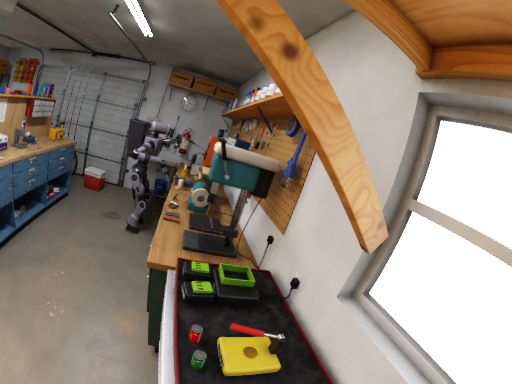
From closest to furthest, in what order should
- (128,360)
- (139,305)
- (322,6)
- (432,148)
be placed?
(432,148), (322,6), (128,360), (139,305)

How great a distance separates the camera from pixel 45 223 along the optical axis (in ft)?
5.51

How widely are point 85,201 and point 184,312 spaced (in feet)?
10.21

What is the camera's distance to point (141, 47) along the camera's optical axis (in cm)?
234.6

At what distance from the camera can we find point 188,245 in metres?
1.10

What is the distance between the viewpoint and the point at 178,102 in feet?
11.51

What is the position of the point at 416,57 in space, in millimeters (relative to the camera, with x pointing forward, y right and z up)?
(373, 425, 356)

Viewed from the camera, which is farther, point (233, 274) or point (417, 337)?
point (233, 274)

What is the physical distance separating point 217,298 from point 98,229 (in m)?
2.36

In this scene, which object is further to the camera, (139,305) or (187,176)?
(187,176)

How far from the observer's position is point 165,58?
278.6cm

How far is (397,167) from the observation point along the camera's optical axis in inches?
20.55

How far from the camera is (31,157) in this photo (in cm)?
133.6

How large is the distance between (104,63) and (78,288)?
3.86m

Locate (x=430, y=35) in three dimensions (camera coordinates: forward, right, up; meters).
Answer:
(0.325, 0.470, 0.421)

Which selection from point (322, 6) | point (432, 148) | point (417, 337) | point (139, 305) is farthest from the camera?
point (139, 305)

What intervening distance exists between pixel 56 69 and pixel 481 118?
5.54 metres

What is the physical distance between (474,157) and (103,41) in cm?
407.8

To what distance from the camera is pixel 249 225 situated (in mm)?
1508

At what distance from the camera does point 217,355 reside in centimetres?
48.5

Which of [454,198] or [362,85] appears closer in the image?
[454,198]

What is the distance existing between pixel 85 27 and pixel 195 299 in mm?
3323

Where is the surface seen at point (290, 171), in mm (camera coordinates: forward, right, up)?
(992, 162, 96)
